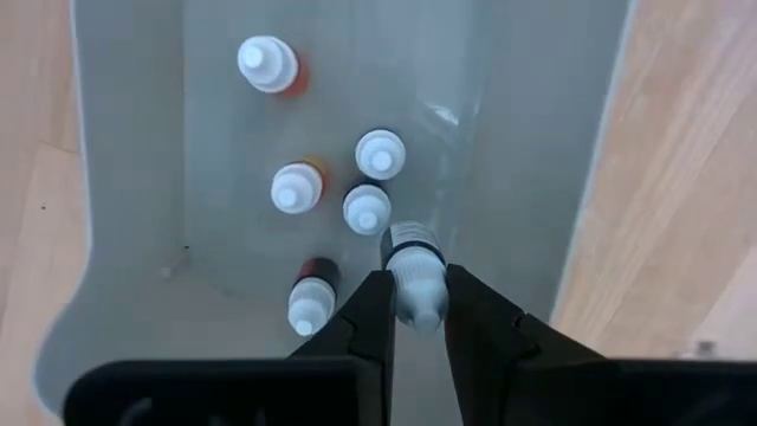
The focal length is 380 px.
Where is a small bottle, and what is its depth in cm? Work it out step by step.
Position in the image: (319, 277)
Opposite edges: (291, 292), (335, 301)
Size in pixels = √((335 − 291)² + (301 − 292)²) = 45 px
True size ≈ 1.8 cm
Depth = focal length × true size / size in pixels = 380 × 1.8 / 45 = 15.2 cm
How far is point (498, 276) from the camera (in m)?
0.186
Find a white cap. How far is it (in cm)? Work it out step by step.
Position in the image: (380, 149)
Opposite edges: (380, 129), (380, 179)
Size in pixels = 179 − 129 = 50 px
True size ≈ 1.9 cm
Depth = focal length × true size / size in pixels = 380 × 1.9 / 50 = 14.4 cm
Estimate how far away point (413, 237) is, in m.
0.114
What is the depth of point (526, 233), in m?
0.182
